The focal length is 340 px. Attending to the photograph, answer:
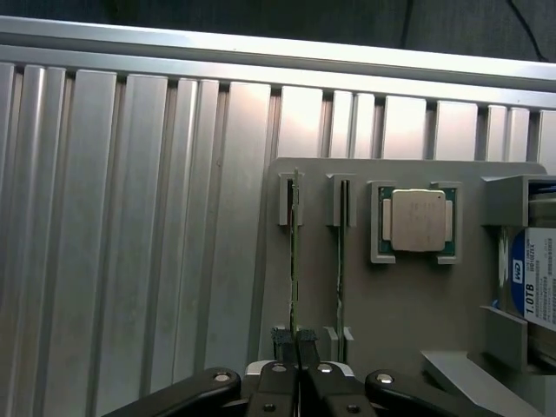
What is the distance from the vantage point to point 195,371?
254mm

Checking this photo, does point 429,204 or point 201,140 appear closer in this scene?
point 429,204

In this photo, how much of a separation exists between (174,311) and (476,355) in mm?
226

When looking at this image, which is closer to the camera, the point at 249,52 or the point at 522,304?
the point at 522,304

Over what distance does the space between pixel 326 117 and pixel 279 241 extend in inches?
3.97

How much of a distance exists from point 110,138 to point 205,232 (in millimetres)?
102

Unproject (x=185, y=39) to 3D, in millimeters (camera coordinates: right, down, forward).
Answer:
(-70, -133, 260)

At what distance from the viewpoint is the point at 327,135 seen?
0.858 ft

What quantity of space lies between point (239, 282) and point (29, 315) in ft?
0.527

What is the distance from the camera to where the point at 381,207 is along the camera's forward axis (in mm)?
238

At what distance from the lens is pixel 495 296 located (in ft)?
0.818

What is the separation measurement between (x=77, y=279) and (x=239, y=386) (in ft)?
0.711

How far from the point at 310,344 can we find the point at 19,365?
25.3 centimetres

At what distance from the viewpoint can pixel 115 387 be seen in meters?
0.254

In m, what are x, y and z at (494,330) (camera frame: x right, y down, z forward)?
(0.153, 0.083, 0.239)

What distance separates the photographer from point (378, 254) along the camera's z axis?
238mm

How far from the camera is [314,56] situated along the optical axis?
0.259 meters

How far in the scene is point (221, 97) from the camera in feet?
0.868

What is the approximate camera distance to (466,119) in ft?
0.850

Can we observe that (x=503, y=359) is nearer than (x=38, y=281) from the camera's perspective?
Yes

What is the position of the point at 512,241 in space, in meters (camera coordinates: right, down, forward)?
(0.158, 0.019, 0.228)
